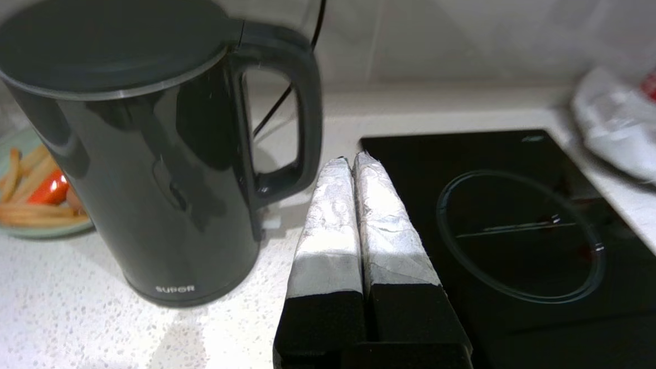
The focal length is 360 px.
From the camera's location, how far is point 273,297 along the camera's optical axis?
35.4 centimetres

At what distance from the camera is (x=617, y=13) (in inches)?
20.77

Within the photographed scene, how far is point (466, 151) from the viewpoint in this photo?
520 mm

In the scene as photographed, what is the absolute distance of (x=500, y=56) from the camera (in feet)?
1.795

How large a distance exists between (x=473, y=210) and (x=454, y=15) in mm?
258

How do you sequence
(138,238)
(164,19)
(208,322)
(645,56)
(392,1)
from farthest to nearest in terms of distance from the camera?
(645,56)
(392,1)
(208,322)
(138,238)
(164,19)

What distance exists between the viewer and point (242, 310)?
1.123 feet

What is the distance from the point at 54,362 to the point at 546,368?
431 mm

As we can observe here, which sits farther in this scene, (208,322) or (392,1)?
(392,1)

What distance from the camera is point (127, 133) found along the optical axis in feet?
0.634

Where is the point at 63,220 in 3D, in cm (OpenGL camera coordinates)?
(-27.8, -3.7, -37.0)

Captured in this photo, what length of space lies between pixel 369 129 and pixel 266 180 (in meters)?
0.256

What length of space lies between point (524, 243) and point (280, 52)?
1.168 feet

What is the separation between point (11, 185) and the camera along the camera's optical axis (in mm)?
393

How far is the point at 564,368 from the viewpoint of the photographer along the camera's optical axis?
13.01 inches

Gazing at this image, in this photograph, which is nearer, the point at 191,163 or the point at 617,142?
the point at 191,163

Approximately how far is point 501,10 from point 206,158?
0.457m

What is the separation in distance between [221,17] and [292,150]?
0.281 m

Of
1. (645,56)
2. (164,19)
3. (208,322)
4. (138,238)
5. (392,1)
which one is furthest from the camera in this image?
(645,56)

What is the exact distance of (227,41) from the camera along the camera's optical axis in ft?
0.675

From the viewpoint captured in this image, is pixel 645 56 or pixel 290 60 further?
pixel 645 56

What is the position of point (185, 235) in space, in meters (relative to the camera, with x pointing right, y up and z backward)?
(-0.106, -0.038, -0.267)

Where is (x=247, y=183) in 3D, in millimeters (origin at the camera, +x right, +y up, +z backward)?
(-65, 1, -294)
